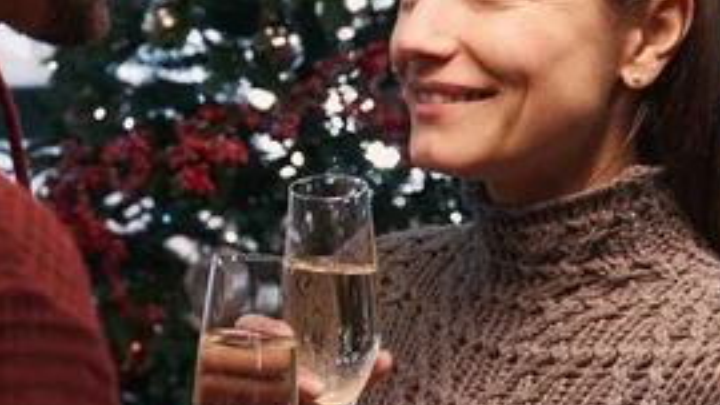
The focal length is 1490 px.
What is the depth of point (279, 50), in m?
2.869
